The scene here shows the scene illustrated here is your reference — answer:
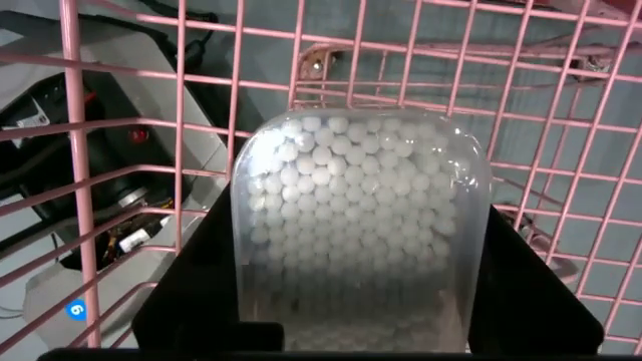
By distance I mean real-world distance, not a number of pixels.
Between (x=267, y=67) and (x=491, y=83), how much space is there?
472 millimetres

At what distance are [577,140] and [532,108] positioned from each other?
131 millimetres

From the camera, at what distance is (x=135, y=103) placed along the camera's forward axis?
58.3 cm

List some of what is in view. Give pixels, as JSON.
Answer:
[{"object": "jar", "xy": [356, 191]}, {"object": "pink wire cart", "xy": [75, 149]}]

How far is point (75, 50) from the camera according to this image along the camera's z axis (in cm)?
11.9

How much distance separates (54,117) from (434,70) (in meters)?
0.74

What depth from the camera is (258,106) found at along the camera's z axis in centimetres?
75.2

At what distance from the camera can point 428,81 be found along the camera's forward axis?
0.70 metres

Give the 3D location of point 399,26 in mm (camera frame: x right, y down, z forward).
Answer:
(161, -310, 659)

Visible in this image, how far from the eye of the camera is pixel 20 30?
0.59 meters

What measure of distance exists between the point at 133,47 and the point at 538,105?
2.548ft

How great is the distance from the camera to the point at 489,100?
0.69m

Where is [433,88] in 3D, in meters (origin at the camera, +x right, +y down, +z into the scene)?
(0.243, -0.198, 0.703)

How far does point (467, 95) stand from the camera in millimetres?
697

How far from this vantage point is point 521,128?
0.71 metres

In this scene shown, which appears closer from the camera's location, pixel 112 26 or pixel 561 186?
pixel 112 26
